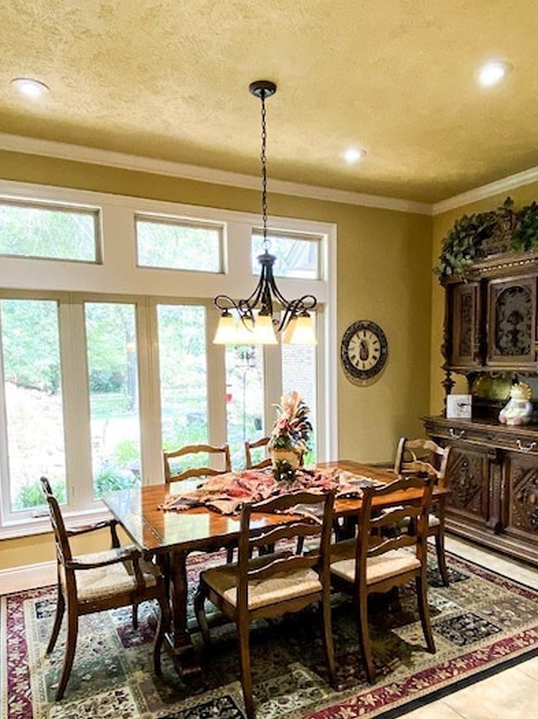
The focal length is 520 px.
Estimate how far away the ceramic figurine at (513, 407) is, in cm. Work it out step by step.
Endpoints: (518, 382), (518, 426)
Physical size ≈ 35.3 cm
Size in pixels = 426 − 382 = 44 px
Distance = focal length × physical size / size in pixels = 520 × 35.3 / 44 = 417.2 cm
